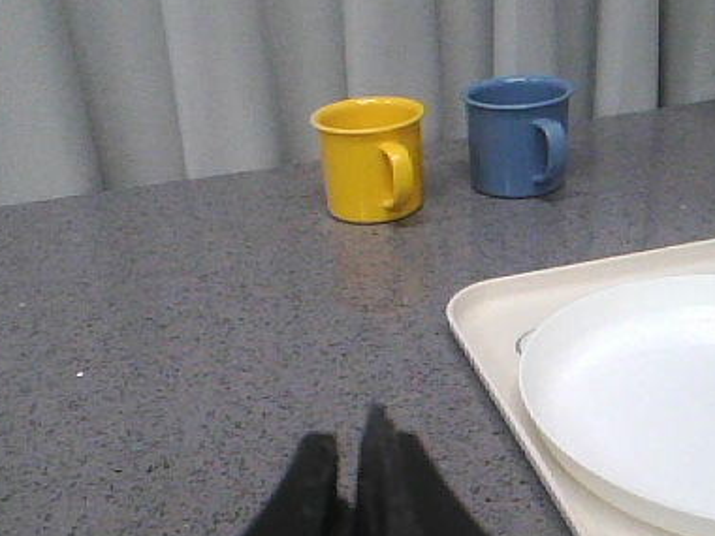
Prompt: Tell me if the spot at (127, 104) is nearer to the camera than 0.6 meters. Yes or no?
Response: no

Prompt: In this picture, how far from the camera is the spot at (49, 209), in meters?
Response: 0.720 meters from the camera.

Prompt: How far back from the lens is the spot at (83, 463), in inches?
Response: That's 16.1 inches.

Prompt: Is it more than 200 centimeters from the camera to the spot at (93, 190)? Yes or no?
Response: no

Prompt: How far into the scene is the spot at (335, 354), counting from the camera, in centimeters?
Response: The depth is 47.6 centimeters.

